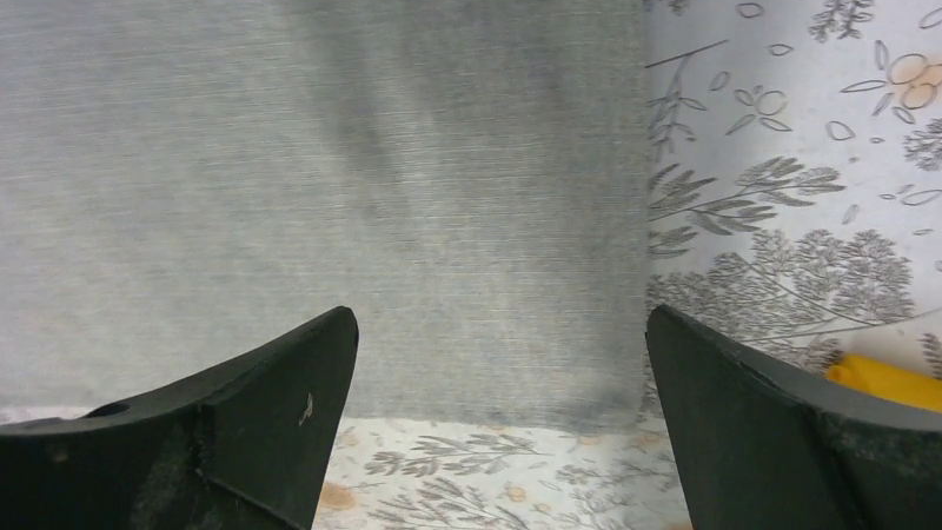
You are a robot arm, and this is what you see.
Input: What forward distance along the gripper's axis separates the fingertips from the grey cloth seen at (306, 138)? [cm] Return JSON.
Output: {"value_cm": 6.9}
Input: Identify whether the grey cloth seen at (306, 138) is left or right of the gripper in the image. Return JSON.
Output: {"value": "left"}
